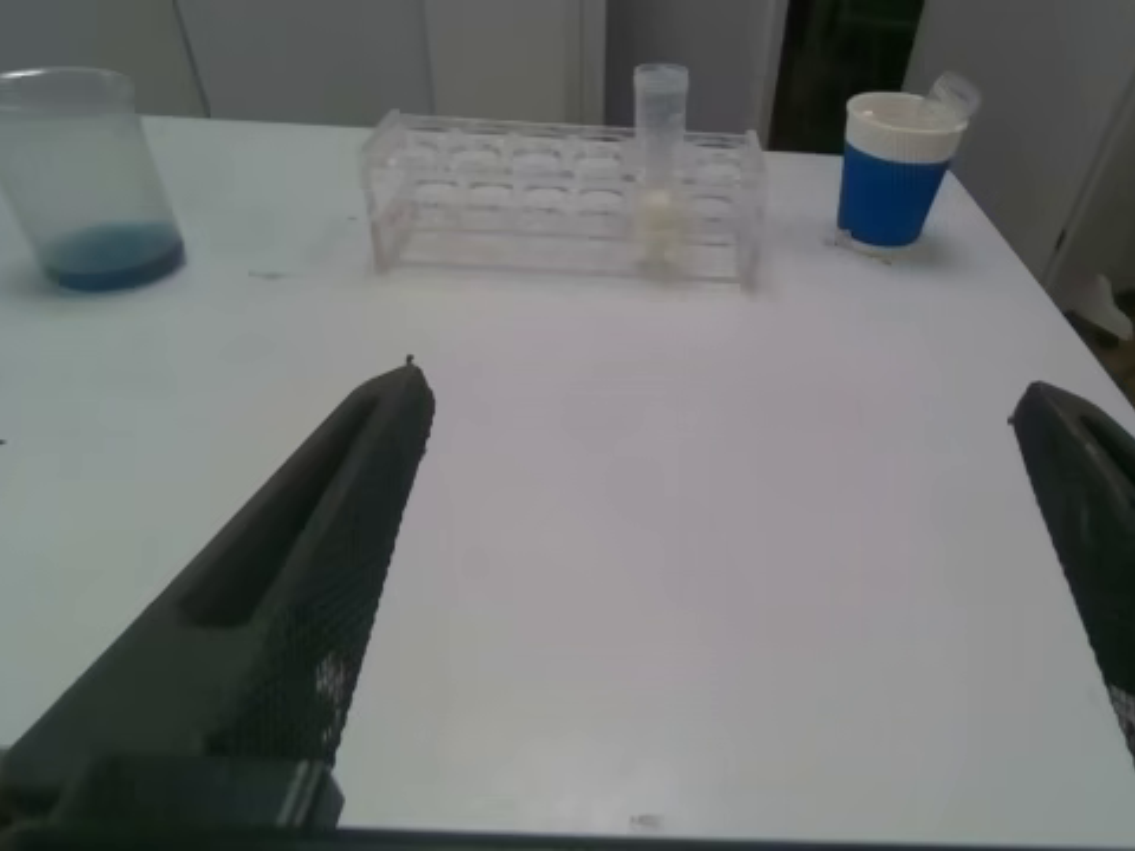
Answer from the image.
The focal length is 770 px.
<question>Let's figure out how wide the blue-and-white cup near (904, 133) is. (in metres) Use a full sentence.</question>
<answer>In reality, the blue-and-white cup near (904, 133) is 0.06 metres wide.</answer>
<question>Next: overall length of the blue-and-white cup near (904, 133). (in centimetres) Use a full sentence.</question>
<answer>Taking its longest dimension, the blue-and-white cup near (904, 133) measures about 10 centimetres.</answer>
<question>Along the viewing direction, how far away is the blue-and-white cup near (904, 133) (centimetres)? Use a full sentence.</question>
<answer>Along the camera's viewing axis, the blue-and-white cup near (904, 133) is 48 centimetres out.</answer>
